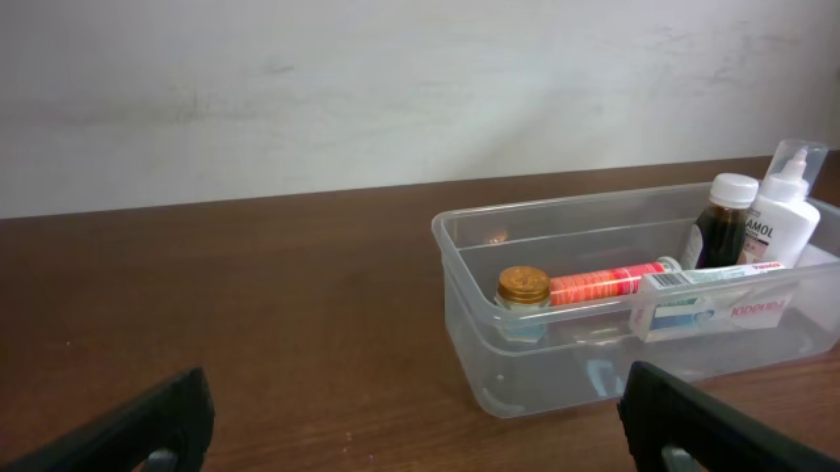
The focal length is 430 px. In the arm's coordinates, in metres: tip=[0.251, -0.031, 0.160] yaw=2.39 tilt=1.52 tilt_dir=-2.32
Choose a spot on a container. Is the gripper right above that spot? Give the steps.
Container: pixel (575, 235)
Going straight down, the gripper lands: below the image
Error right in the image ~ 0.131 m
Error up in the image ~ 0.251 m
Image right, in the arm's axes = (cos(yaw), sin(yaw)) = (cos(2.39), sin(2.39)) = (-0.731, 0.683)
Image up, in the arm's axes = (-sin(yaw), cos(yaw)) = (-0.683, -0.731)
Move = error right * image right + error up * image up = 0.131 * (-0.731, 0.683) + 0.251 * (-0.683, -0.731) = (-0.267, -0.094) m
Goal = tip + move = (0.251, -0.031) + (-0.267, -0.094) = (-0.016, -0.125) m
Distance to move = sqrt((-0.267)**2 + (-0.094)**2) = 0.283 m
Lined up (within 0.02 m)? 0.283 >= 0.02, so no
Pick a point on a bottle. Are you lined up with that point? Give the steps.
Bottle: pixel (718, 228)
Going straight down, the gripper lands: below the image
Error right in the image ~ 0.250 m
Error up in the image ~ 0.247 m
Image right, in the arm's axes = (cos(yaw), sin(yaw)) = (cos(2.39), sin(2.39)) = (-0.731, 0.683)
Image up, in the arm's axes = (-sin(yaw), cos(yaw)) = (-0.683, -0.731)
Move = error right * image right + error up * image up = 0.250 * (-0.731, 0.683) + 0.247 * (-0.683, -0.731) = (-0.351, -0.010) m
Goal = tip + move = (0.251, -0.031) + (-0.351, -0.010) = (-0.100, -0.041) m
Distance to move = sqrt((-0.351)**2 + (-0.010)**2) = 0.351 m
Lined up (within 0.02 m)? 0.351 >= 0.02, so no
